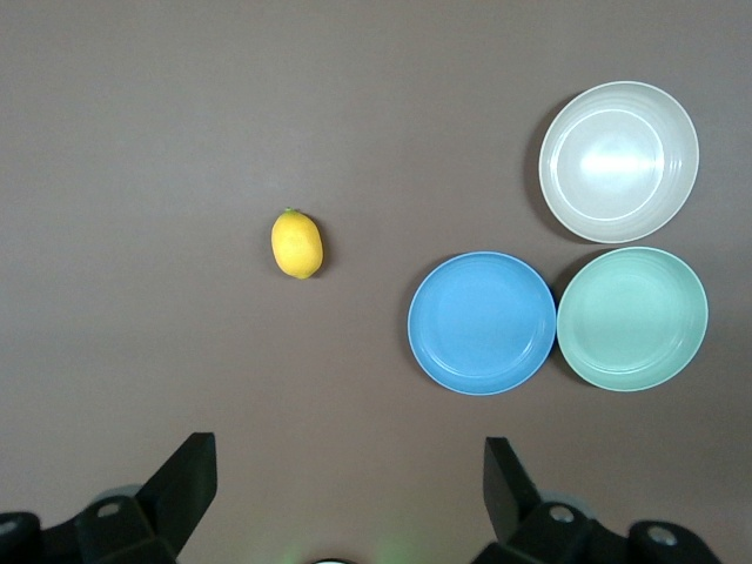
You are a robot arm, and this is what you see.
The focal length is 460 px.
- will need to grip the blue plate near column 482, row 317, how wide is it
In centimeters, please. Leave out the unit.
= 19.5
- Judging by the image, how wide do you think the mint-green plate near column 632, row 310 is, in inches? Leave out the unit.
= 7.7
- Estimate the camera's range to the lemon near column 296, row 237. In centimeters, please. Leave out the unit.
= 55.1
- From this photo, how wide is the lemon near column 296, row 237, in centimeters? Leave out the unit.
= 6.0
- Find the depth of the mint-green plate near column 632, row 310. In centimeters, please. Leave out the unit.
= 61.1
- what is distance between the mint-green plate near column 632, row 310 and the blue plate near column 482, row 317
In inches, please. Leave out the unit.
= 7.9
